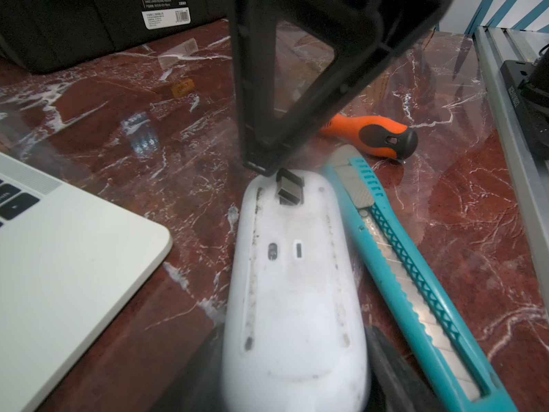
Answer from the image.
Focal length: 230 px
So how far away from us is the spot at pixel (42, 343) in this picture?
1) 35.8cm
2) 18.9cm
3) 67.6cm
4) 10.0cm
4) 10.0cm
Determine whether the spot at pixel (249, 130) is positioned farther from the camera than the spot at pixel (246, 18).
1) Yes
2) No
1) Yes
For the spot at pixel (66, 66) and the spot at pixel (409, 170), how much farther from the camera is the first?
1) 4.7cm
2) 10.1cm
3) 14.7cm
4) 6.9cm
3) 14.7cm
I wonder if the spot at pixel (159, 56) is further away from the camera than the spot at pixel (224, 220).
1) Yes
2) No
1) Yes
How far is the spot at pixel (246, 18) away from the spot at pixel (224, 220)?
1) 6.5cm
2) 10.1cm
2) 10.1cm
